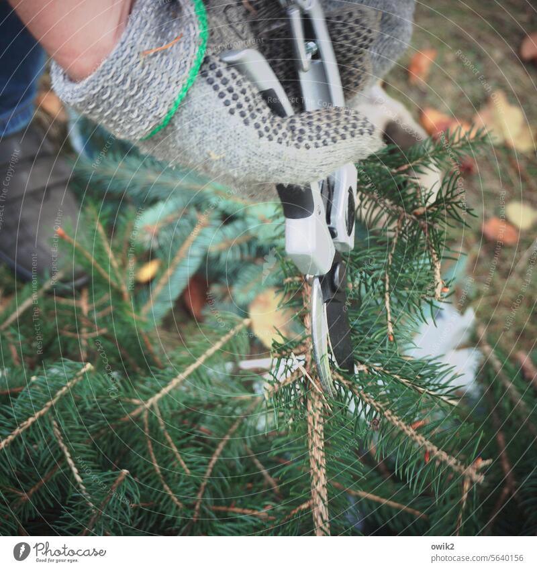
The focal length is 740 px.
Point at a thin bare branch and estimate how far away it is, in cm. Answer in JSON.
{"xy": [186, 370], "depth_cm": 48.7}
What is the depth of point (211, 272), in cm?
63.2
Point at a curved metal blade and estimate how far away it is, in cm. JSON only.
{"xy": [321, 336], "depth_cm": 42.1}
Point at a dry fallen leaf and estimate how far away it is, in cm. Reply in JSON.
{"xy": [505, 123], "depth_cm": 65.6}
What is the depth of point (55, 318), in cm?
56.7
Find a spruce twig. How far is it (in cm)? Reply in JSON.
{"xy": [415, 434], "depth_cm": 42.6}
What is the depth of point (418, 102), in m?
0.680
